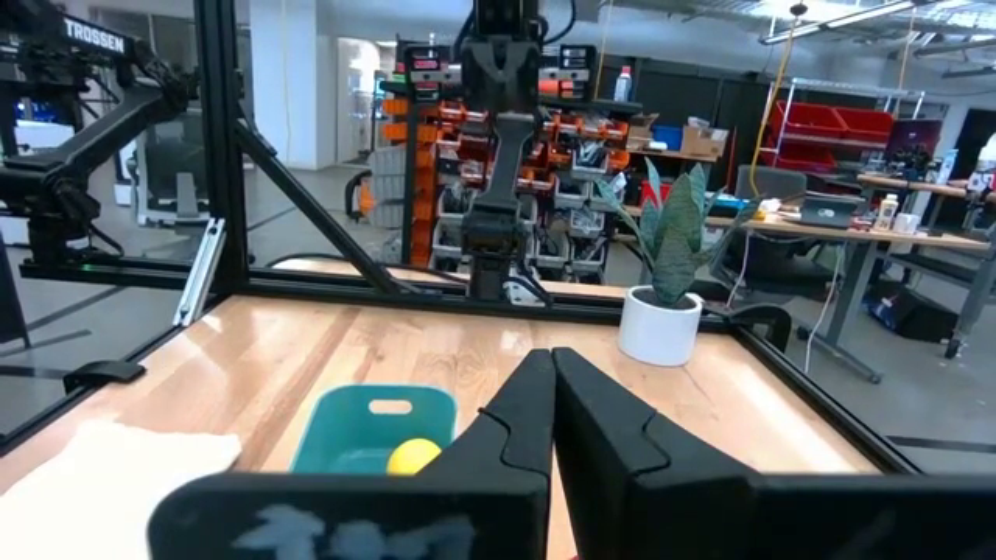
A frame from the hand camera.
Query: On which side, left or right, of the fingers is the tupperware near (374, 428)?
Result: left
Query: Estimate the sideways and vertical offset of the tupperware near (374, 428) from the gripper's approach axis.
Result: left: 0.112 m, down: 0.195 m
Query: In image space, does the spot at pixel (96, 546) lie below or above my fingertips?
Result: below
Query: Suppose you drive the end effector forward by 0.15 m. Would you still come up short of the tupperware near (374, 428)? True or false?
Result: true
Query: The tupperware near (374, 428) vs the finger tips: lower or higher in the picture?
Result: lower
